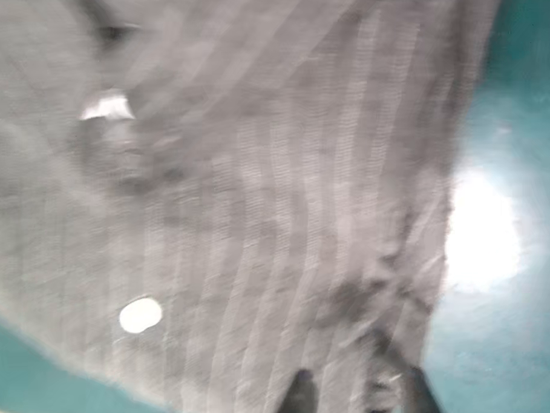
Prompt: How far is the surface at <169, 197> located from the surface at <340, 350>?
Response: About 84 mm.

Prompt: how far away is the surface at <440, 333> from the camera in this shot
Response: About 184 mm.

Prompt: Estimate depth: the surface at <248, 11>.
Response: About 115 mm.

Prompt: For this image, determine the depth of the surface at <437, 269>.
Response: About 149 mm.

Prompt: Order the surface at <169, 197> and the surface at <417, 379> by distance to the camera: which is closest?
Response: The surface at <417, 379>.

Prompt: How much distance lies between the surface at <417, 379> and the surface at <437, 269>, point to point?
Response: About 69 mm.

Prompt: Distance of the surface at <489, 140> from the lens?
Response: About 138 mm.

Prompt: quick q: the surface at <340, 350> under 300 mm from the cam? Return a boolean.
Response: True

